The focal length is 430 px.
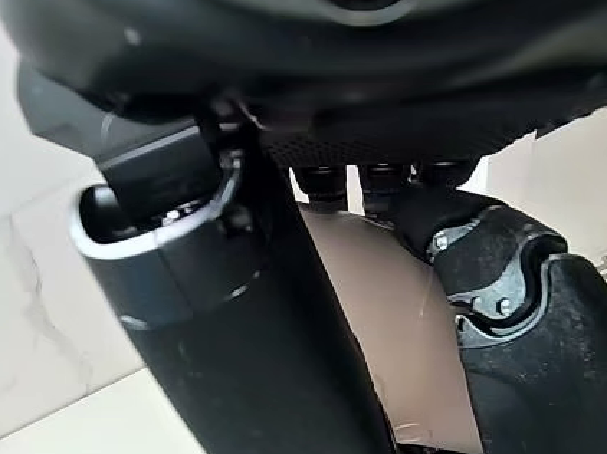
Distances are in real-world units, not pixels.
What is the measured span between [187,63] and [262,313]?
0.110ft

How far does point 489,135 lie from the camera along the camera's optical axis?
66 millimetres

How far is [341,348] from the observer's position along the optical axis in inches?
2.88

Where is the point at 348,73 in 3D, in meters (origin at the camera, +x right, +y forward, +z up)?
(0.005, 0.053, 0.017)

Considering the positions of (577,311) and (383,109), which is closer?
(383,109)

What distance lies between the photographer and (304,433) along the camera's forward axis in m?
0.069

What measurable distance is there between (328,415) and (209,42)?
0.057 meters

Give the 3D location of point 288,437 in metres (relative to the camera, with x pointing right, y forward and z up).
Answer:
(-0.003, 0.069, -0.035)

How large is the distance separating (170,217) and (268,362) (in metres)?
0.026

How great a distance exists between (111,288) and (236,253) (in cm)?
1.8

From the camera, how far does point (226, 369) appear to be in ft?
0.209

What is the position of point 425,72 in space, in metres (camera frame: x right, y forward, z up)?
(0.014, 0.052, 0.018)

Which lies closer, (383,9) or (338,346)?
(383,9)

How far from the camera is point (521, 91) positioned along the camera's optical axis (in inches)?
2.17

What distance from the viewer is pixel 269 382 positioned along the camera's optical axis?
0.066m

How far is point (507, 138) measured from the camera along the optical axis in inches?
2.72

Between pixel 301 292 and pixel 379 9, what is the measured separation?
0.039 m

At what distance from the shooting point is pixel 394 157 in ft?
0.247

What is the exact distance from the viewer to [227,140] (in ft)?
0.207
